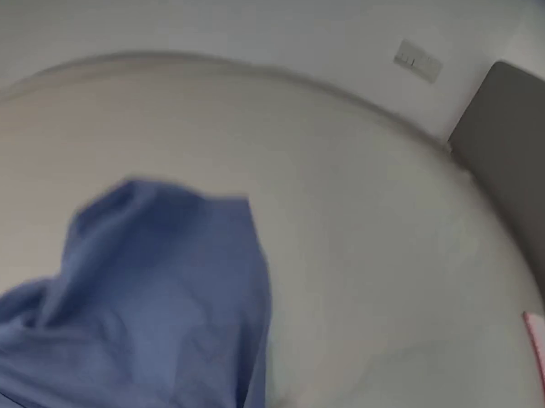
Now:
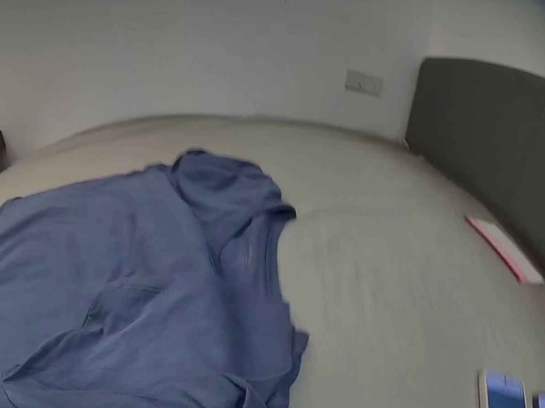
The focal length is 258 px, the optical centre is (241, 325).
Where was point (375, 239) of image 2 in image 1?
out of view
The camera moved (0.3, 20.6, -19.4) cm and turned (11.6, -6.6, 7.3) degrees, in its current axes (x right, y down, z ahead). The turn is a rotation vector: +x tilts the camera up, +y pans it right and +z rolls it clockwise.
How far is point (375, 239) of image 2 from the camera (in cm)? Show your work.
Match in image 1: out of view, so can't triangulate
Depth by eye ≈ 31.2 cm
